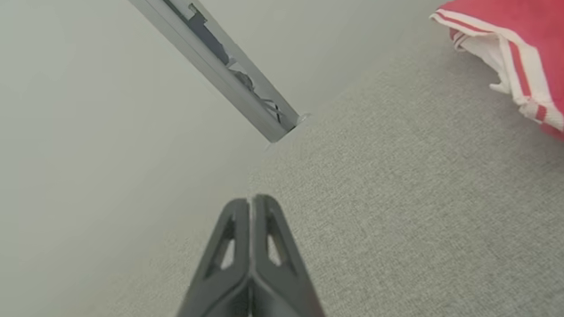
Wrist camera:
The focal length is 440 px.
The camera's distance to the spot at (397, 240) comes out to 0.254 meters.
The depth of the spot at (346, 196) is 0.311 meters.
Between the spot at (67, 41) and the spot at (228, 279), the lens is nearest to the spot at (228, 279).
